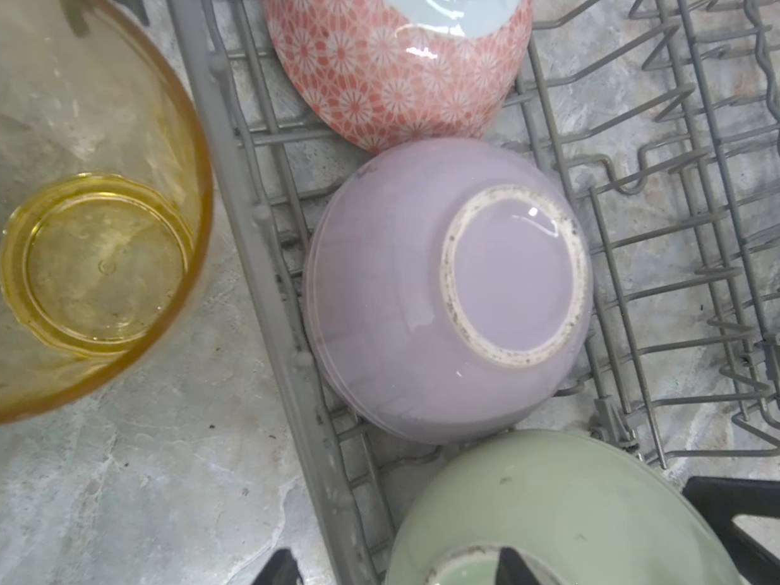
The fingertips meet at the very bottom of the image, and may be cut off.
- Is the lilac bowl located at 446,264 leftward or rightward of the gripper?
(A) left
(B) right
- (B) right
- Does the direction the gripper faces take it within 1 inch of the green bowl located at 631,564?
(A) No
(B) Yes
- (A) No
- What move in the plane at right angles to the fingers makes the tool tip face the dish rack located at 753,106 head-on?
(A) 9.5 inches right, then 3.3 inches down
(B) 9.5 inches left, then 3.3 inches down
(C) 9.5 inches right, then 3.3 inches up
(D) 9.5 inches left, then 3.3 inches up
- (C) 9.5 inches right, then 3.3 inches up
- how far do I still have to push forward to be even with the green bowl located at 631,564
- 0.4 inches
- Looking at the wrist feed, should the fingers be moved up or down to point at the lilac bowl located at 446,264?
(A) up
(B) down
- (A) up
